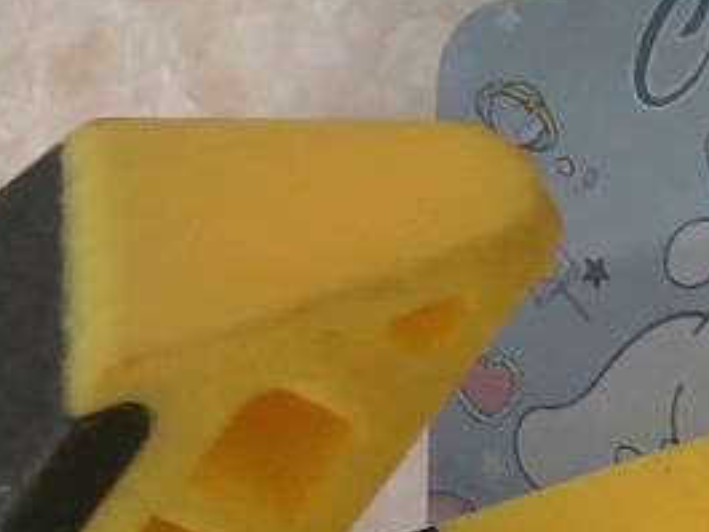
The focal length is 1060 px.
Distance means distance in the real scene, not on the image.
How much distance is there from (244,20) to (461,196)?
343 mm

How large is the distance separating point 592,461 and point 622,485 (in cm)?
6.7

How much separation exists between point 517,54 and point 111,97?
0.960 feet

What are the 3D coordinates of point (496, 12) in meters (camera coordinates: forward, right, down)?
(0.225, 0.029, -0.051)

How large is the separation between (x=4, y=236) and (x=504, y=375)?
0.146m

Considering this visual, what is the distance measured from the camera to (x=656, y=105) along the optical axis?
0.198 metres

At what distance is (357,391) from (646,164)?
5.38 inches

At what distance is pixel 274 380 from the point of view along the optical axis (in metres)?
0.072

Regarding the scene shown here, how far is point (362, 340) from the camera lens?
7.5 cm

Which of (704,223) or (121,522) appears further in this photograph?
(704,223)

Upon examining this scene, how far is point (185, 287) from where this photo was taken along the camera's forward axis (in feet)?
0.237

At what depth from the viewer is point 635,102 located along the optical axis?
0.661 feet

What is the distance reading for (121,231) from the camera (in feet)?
0.253

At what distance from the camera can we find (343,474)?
7.9 centimetres

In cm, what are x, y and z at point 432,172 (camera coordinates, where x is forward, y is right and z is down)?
(8.3, 0.6, -0.7)

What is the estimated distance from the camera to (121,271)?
7.3cm

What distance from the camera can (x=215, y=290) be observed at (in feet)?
0.236

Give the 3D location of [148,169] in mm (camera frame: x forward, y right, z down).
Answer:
(83, -16, -7)

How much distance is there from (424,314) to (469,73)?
15.7 cm
